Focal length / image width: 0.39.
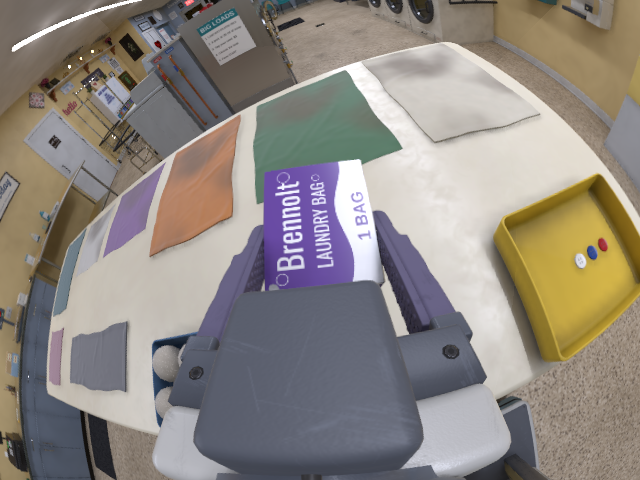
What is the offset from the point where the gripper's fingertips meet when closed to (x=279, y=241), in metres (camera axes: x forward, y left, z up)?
(-0.024, 0.023, -0.009)

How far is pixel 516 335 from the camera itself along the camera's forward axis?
23.3 centimetres

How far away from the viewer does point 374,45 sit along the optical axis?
2.58m

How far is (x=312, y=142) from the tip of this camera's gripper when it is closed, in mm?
402

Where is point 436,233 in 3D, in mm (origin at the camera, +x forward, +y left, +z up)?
(335, -169, 9)

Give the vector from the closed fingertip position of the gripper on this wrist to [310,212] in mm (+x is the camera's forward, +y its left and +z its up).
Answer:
(-19, 6, 9)

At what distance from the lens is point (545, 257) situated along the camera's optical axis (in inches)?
9.94

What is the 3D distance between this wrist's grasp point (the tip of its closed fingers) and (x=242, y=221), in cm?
34.4

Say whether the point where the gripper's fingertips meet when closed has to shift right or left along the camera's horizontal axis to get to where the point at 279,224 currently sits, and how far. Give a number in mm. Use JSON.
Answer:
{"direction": "left", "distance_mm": 24}

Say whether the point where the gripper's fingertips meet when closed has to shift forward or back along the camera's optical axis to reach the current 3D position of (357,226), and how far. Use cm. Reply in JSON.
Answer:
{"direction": "back", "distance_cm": 2.5}

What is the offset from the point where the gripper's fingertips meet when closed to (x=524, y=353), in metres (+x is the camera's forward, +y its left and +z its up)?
(0.050, -0.259, -0.151)

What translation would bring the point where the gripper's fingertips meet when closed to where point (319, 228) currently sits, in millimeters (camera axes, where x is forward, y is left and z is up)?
(-23, 0, -1)

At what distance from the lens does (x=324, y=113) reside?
55.5 cm

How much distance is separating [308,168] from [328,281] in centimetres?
7.7

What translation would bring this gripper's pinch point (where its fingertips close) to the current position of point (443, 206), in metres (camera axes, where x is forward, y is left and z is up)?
(0.181, -0.189, 0.044)

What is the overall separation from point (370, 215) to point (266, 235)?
6.3 centimetres

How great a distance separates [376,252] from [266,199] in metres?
0.08

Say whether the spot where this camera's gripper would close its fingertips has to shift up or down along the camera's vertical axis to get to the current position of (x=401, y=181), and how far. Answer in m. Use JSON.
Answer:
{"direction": "up", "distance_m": 0.090}

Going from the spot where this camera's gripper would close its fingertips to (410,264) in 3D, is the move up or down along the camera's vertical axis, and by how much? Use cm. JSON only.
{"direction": "down", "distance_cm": 1.8}

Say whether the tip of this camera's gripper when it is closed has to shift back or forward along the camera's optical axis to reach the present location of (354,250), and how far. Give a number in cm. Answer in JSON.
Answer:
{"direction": "back", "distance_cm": 3.0}
